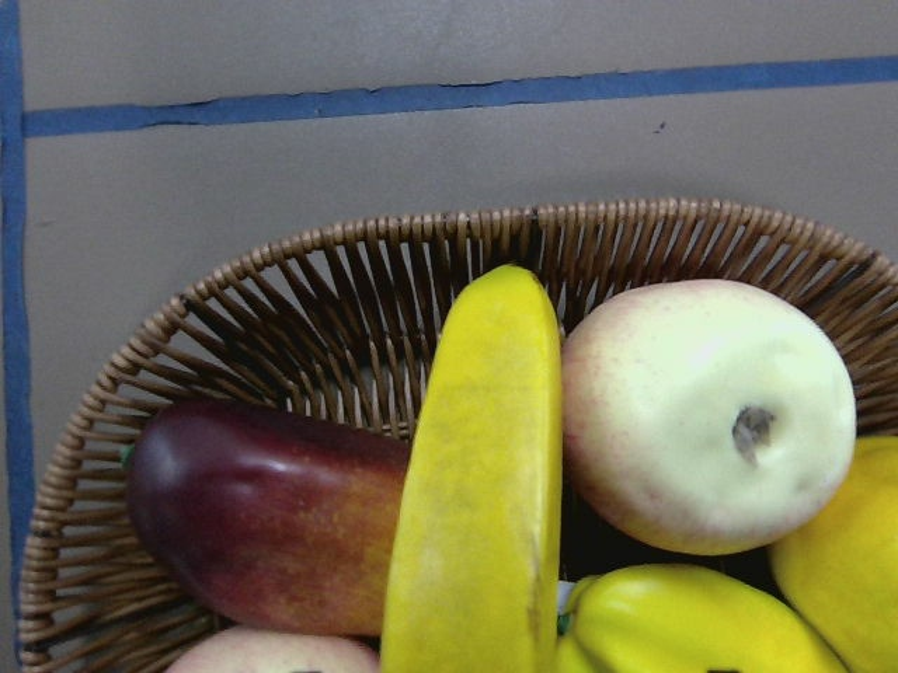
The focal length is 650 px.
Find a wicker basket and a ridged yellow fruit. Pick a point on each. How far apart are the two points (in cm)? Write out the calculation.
Wicker basket: at (319, 323), depth ≈ 21.7 cm
Ridged yellow fruit: at (472, 585), depth ≈ 14.1 cm
Offset across the image ≈ 7.6 cm
Depth offset = 21.7 − 14.1 = 7.6 cm
Straight-line distance = √(offset across the image² + depth offset²) = √(7.6² + 7.6²) = 10.7 cm
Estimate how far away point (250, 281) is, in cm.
20.4
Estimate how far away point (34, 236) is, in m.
0.24
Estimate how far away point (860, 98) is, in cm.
24.8
